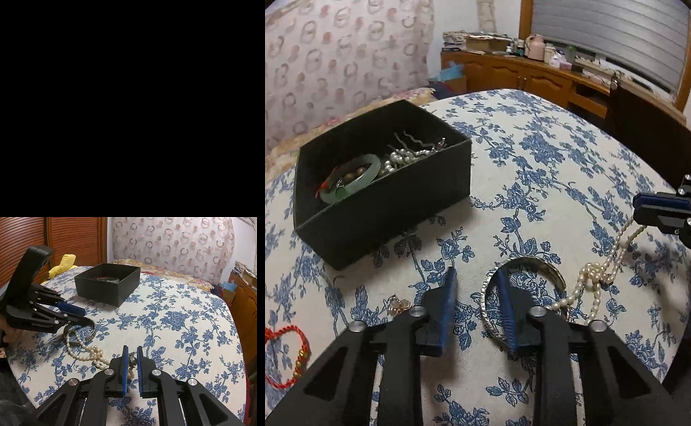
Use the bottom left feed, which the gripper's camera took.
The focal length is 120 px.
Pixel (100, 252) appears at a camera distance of 129 centimeters.
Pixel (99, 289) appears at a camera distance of 24 centimeters.
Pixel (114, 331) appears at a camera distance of 20 centimeters.
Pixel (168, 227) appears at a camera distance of 143 centimeters.
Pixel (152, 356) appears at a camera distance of 16 centimeters.
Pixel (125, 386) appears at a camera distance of 7 centimeters.
